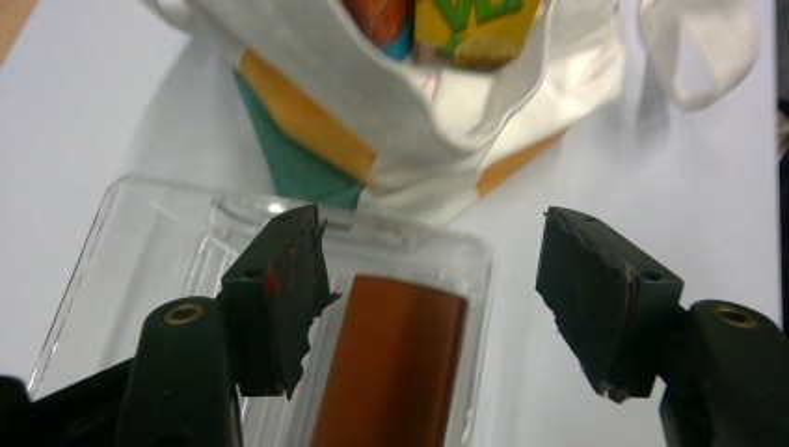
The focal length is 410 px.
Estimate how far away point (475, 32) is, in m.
0.225
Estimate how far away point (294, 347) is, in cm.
8.2
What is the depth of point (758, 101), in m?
0.249
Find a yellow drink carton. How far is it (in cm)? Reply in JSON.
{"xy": [469, 32], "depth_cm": 22.6}
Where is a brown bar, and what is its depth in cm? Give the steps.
Position in the image: (387, 395)
Endpoints: (334, 359), (453, 383)
Size in pixels = sqrt((453 - 334)^2 + (383 - 359)^2) = 121 px
True size: about 4.7 cm
Distance = focal length * true size / size in pixels = 410 * 4.7 / 121 = 15.9 cm
